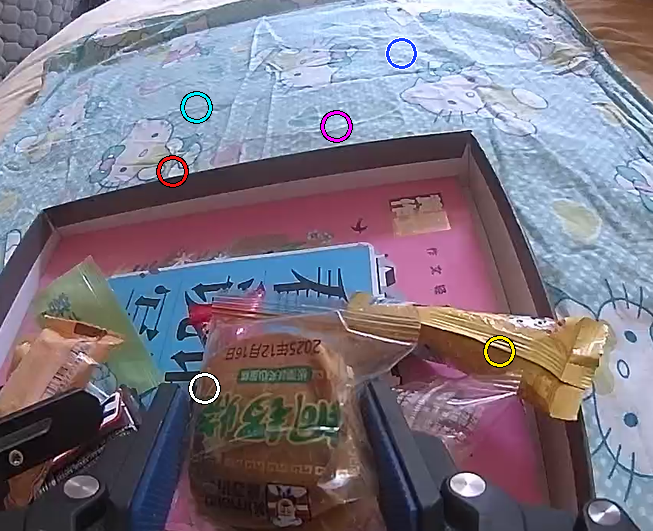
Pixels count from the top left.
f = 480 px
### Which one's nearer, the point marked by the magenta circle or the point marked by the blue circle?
The point marked by the magenta circle.

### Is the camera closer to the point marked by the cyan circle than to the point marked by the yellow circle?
No.

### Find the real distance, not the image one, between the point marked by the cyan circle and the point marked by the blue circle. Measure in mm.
199 mm.

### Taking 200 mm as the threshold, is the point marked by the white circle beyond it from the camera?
No.

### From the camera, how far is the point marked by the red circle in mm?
352 mm.

